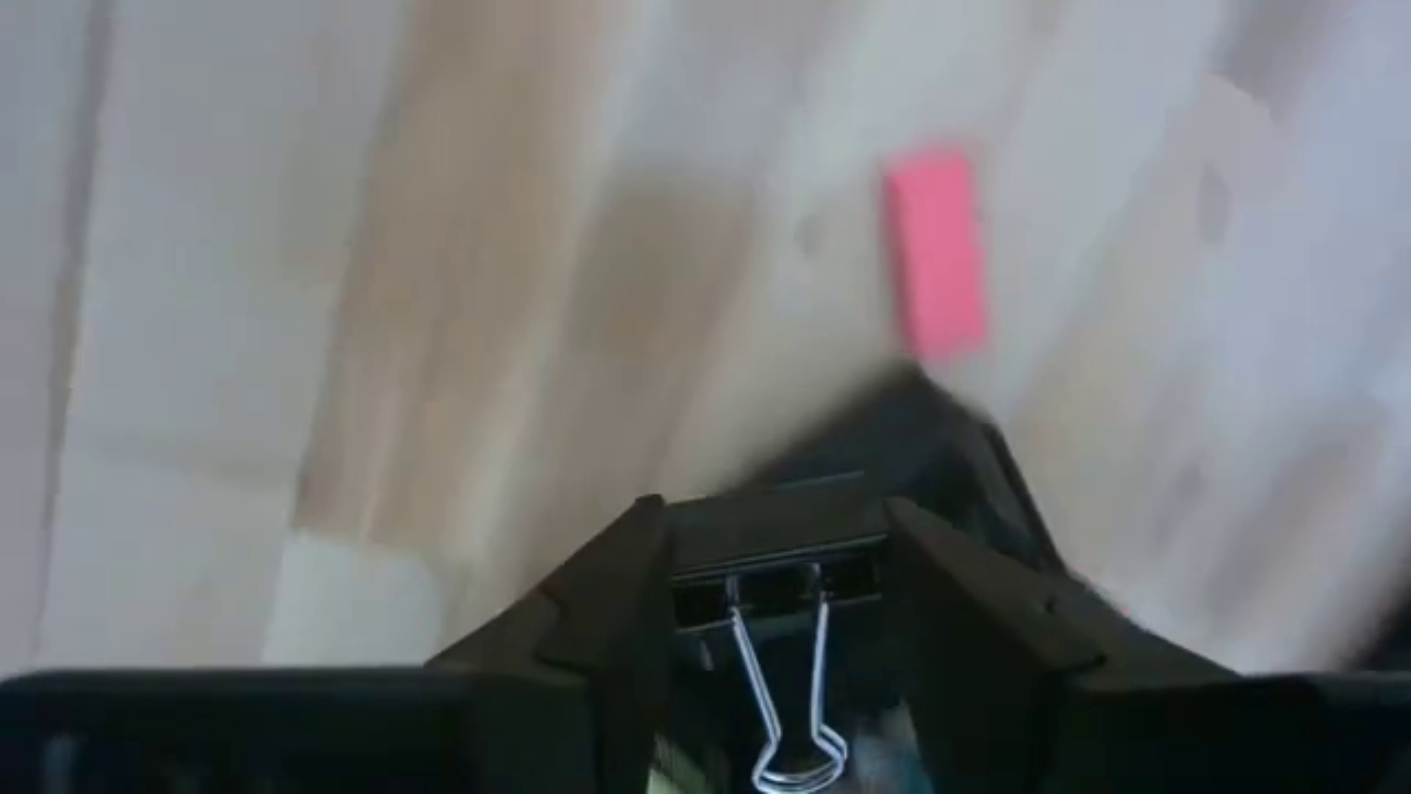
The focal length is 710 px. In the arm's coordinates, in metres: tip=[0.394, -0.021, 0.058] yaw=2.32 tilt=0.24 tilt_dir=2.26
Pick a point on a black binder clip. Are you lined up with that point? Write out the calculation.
Black binder clip: pixel (777, 541)
Spot straight below the gripper: (776, 519)
Gap right in the image ≈ -0.002 m
Gap up in the image ≈ 0.001 m
Image right, in the arm's axes = (cos(yaw), sin(yaw)) = (cos(2.32), sin(2.32)) = (-0.681, 0.732)
Image up, in the arm's axes = (-sin(yaw), cos(yaw)) = (-0.732, -0.681)
Move = gap right · image right + gap up · image up = -0.002 · (-0.681, 0.732) + 0.001 · (-0.732, -0.681) = (0.001, -0.002) m
Goal = tip + move = (0.394, -0.021) + (0.001, -0.002) = (0.395, -0.023) m
Length of the move = √(0.001² + (-0.002)²) = 0.002 m
Lined up (within 0.02 m)? 0.002 < 0.02, so yes
